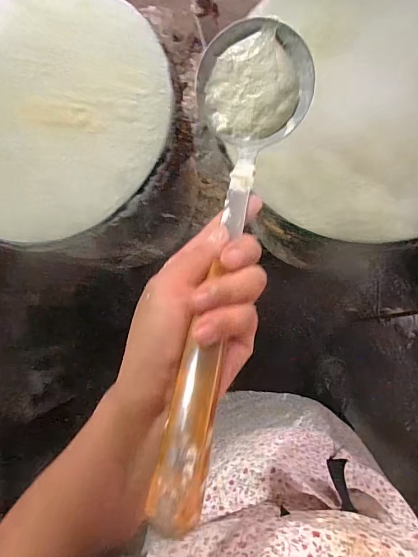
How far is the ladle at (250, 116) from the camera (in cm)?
26.4
